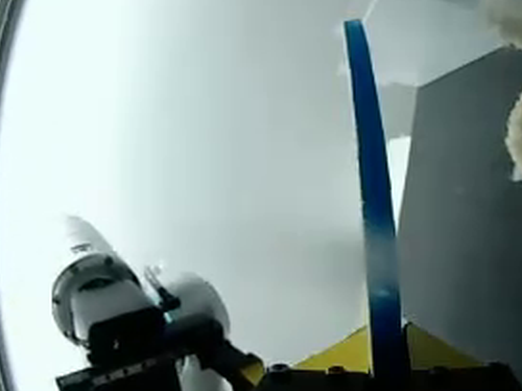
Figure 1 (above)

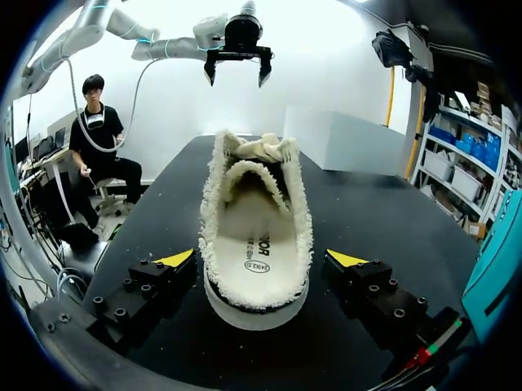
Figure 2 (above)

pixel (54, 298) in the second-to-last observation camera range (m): 0.330
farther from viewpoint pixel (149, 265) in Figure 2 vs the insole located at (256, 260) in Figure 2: insole located at (256, 260) in Figure 2
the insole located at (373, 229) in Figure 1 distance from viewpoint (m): 0.101
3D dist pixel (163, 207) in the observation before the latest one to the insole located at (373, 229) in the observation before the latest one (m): 1.560
